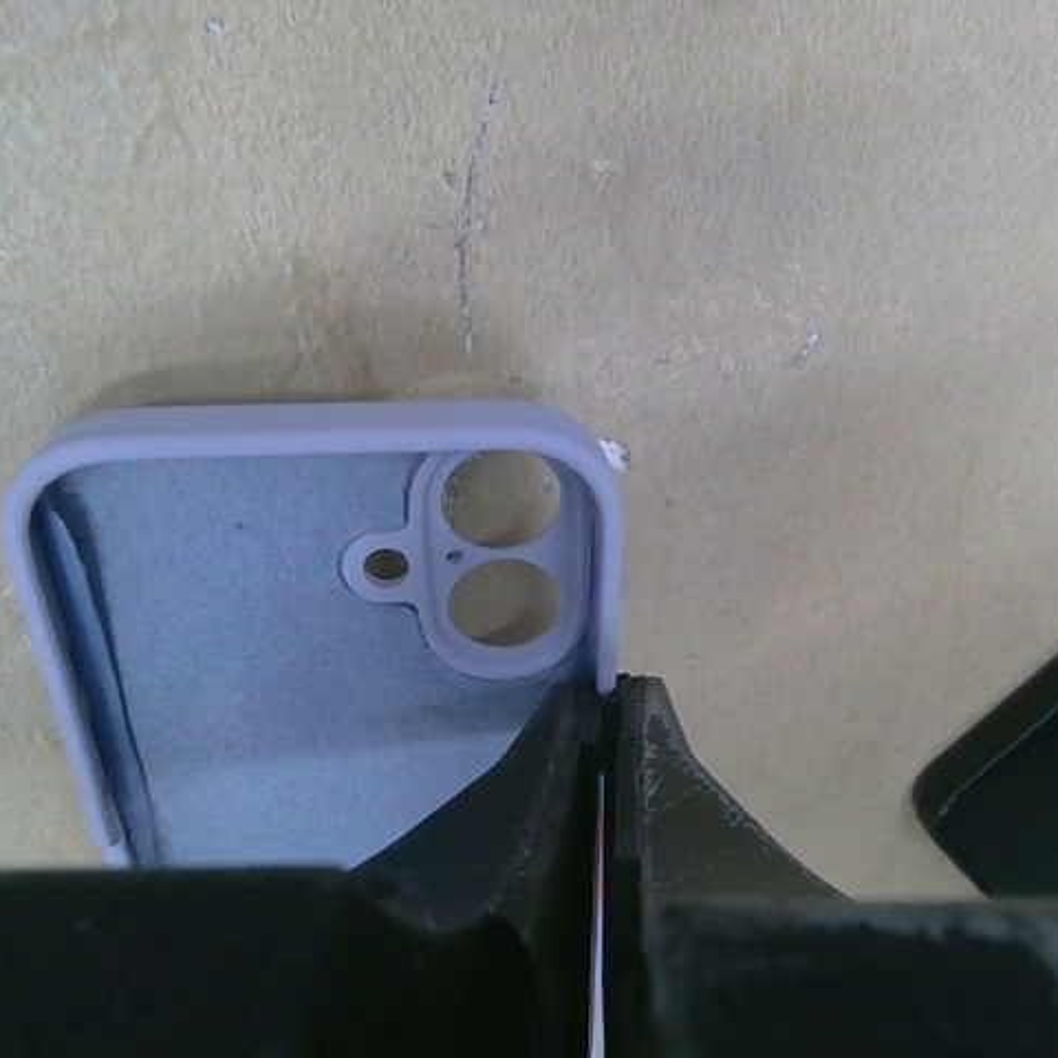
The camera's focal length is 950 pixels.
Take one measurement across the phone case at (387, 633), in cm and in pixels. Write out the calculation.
Actual span ≈ 7.7 cm
Endpoints: (31, 641), (615, 628)
Span in pixels = √((615 - 31)² + (641 - 628)²) = 584 px
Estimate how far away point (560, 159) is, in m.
0.129
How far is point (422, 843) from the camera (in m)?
0.083
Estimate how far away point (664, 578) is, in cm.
16.7
